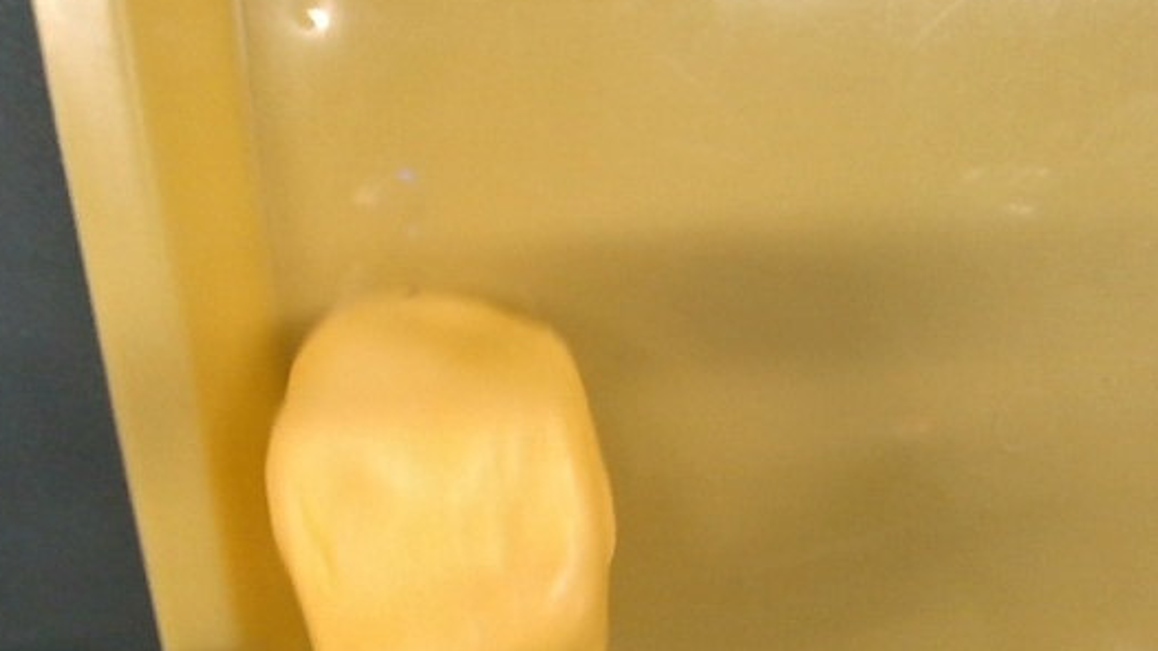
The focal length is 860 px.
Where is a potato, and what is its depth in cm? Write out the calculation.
Pixel: (446, 566)
Edges: (293, 587), (611, 503)
Apparent span = √((611 - 293)² + (587 - 503)²) = 329 px
Physical span ≈ 5.9 cm
Distance = focal length · physical span / apparent span = 860 · 5.9 / 329 = 15.4 cm
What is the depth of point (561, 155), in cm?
17.1
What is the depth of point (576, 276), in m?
0.180
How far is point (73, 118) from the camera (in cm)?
13.6
